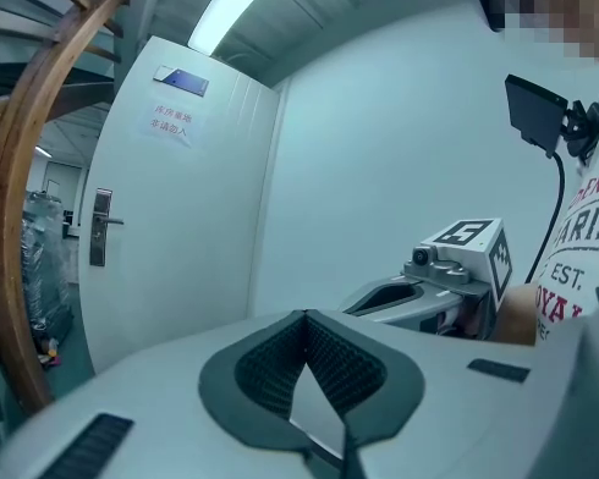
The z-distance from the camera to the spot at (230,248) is 1.021 m.
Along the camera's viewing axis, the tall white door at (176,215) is 0.818 m out.
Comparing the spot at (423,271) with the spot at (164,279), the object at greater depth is the spot at (164,279).
